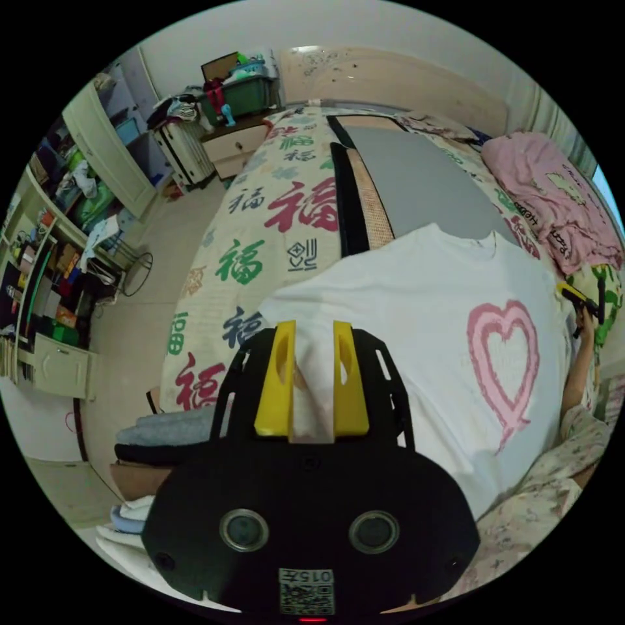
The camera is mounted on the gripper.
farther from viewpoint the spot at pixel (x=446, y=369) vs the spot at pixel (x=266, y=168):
The spot at pixel (x=266, y=168).
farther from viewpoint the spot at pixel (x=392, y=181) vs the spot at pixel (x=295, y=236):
The spot at pixel (x=392, y=181).
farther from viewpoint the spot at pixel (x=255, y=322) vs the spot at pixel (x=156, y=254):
The spot at pixel (x=156, y=254).
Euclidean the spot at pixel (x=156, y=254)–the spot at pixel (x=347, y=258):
1664 millimetres.
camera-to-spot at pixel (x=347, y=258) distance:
308 millimetres.
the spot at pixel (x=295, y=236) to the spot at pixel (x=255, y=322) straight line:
194 millimetres.
